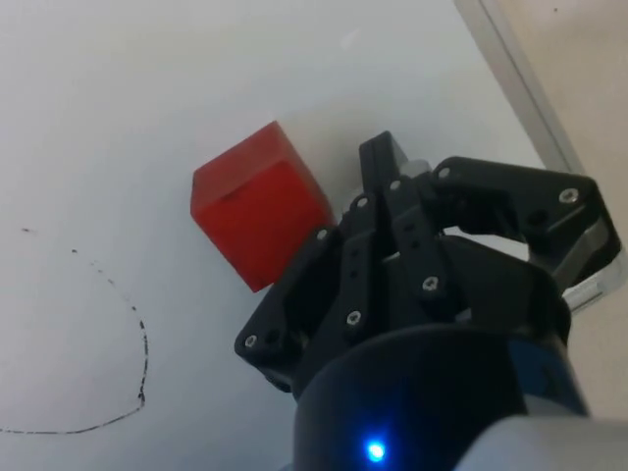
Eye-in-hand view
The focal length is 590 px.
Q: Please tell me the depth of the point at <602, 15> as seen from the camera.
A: 278 mm.
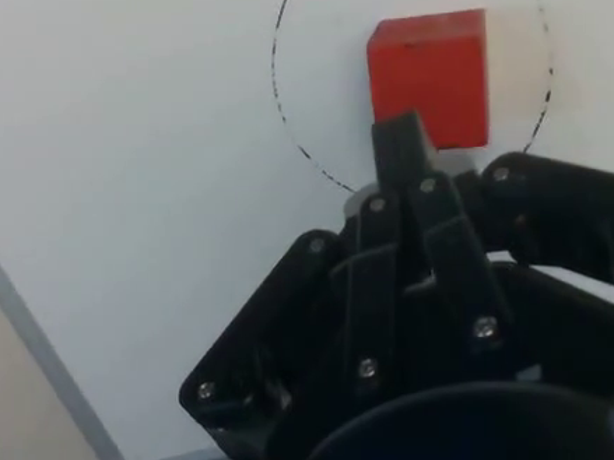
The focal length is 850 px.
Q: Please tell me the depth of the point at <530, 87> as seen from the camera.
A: 401 mm.
